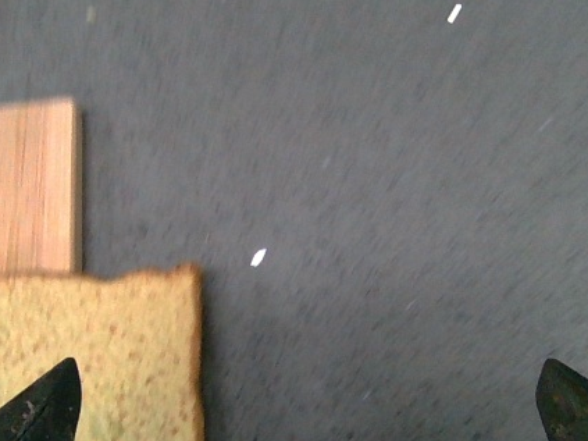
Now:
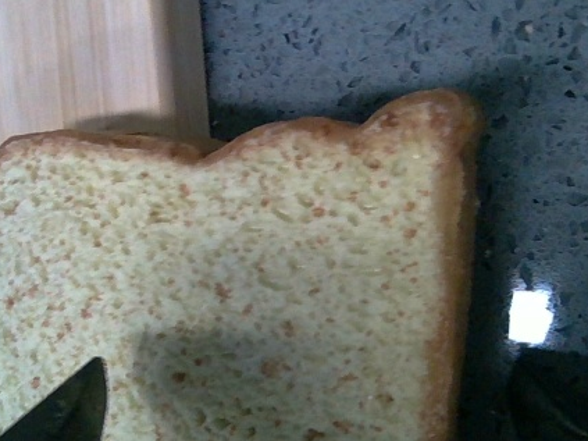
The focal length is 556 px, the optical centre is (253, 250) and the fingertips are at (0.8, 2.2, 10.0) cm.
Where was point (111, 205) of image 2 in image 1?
[58, 300]
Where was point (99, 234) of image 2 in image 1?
[49, 313]
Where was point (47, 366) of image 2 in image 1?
[0, 382]
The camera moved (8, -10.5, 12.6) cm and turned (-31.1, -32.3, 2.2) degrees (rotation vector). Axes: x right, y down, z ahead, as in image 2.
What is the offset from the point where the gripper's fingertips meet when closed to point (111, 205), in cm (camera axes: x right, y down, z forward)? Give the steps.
Same point in image 1: (58, 300)
Lens distortion: small
With the camera's turn undone = (58, 300) rotated by (31.1, 32.3, -2.2) degrees = (382, -24)
Parallax in x = 382 - 111 = 271 px
Pixels from centre = 382 - 253 = 129 px
Depth = (focal length * move right - pixels from centre * move ahead) / parallax = (556 * 8 - 129 * 12.6) / 271 = (4448 - 1625.4) / 271 = 2822.6 / 271 = 10.4 cm
Right of the camera = (x - centre x) * depth / focal length = (111 - 253) * 10.4 / 556 = -2.7 cm
Down from the camera = (y - centre y) * depth / focal length = (205 - 250) * 10.4 / 556 = -0.8 cm
From the fingertips = (right, down, depth) - fingertips = (-2.7, -0.8, 10.4) - (0.8, 2.2, 10.0) = (-3.5, -3.0, 0.4) cm
Between the fingers? no
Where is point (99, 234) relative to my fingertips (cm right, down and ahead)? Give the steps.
Same point in image 1: (49, 313)
Lens distortion: small
With the camera's turn undone = (49, 313) rotated by (31.1, 32.3, -2.2) degrees = (374, -8)
Parallax in x = 374 - 99 = 275 px
Pixels from centre = 374 - 253 = 121 px
Depth = (focal length * move right - pixels from centre * move ahead) / parallax = (556 * 8 - 121 * 12.6) / 275 = (4448 - 1524.6) / 275 = 2923.4 / 275 = 10.6 cm
Right of the camera = (x - centre x) * depth / focal length = (99 - 253) * 10.6 / 556 = -2.9 cm
Down from the camera = (y - centre y) * depth / focal length = (234 - 250) * 10.6 / 556 = -0.3 cm
From the fingertips = (right, down, depth) - fingertips = (-2.9, -0.3, 10.6) - (0.8, 2.2, 10.0) = (-3.7, -2.5, 0.6) cm
Between the fingers? no
